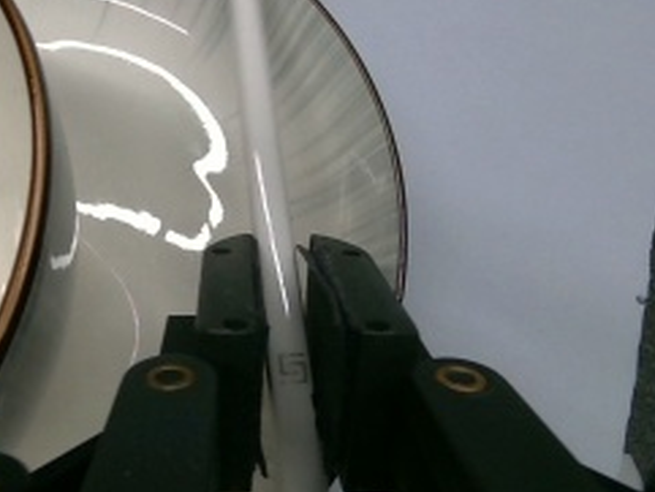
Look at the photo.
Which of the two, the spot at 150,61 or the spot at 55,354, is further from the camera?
the spot at 150,61
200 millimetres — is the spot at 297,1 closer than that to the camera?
yes
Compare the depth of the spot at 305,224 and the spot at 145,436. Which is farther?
the spot at 305,224
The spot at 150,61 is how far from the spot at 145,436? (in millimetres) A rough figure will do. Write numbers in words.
one hundred twelve millimetres
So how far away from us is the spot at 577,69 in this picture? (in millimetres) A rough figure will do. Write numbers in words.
one hundred eighty-four millimetres
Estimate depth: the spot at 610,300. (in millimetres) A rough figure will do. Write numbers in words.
one hundred fifty-seven millimetres
